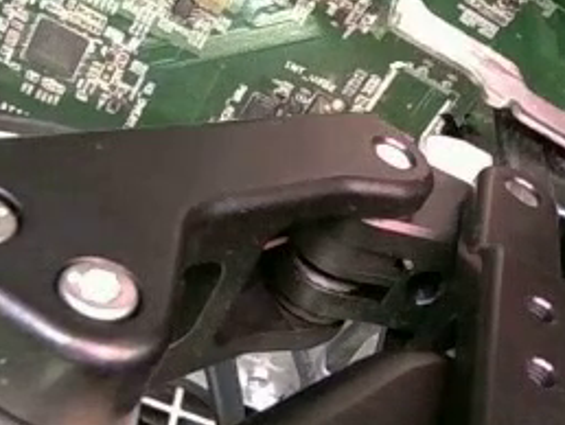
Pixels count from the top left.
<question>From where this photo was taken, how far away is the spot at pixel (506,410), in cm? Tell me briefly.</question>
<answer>Looking through the camera, the spot at pixel (506,410) is about 7.4 cm away.</answer>
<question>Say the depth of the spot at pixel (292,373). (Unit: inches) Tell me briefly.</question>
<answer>Looking through the camera, the spot at pixel (292,373) is about 10.7 in away.</answer>
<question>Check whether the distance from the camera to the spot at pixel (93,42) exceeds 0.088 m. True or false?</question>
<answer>True.</answer>
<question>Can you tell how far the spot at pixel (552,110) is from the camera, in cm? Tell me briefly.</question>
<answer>The distance from the camera to the spot at pixel (552,110) is 15.3 cm.</answer>
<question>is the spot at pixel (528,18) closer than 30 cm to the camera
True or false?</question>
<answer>True.</answer>
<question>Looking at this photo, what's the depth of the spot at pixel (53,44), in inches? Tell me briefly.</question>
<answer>Measured from the camera, the spot at pixel (53,44) is 7.9 in away.</answer>
